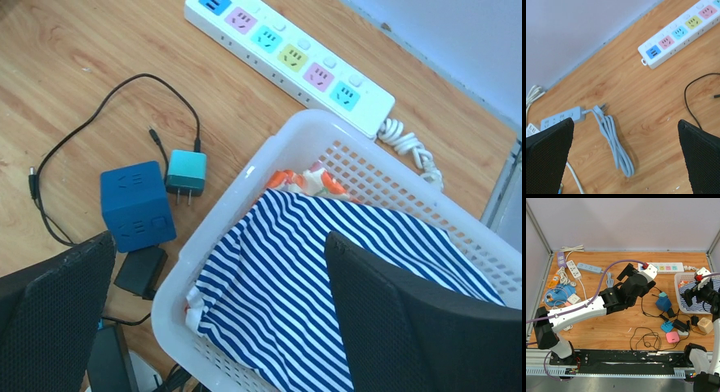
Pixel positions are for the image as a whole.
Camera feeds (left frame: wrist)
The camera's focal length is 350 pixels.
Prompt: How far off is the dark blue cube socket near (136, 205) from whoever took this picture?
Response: The dark blue cube socket near (136, 205) sits about 30.2 centimetres away.

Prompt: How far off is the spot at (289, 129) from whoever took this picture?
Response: The spot at (289, 129) sits about 33.8 centimetres away.

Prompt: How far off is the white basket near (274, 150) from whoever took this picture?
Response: The white basket near (274, 150) sits about 32.8 centimetres away.

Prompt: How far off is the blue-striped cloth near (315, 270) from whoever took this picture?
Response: The blue-striped cloth near (315, 270) sits about 36.4 centimetres away.

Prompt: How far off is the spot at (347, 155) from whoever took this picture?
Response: The spot at (347, 155) sits about 36.9 centimetres away.

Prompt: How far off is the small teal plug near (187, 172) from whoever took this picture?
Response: The small teal plug near (187, 172) sits about 38.1 centimetres away.

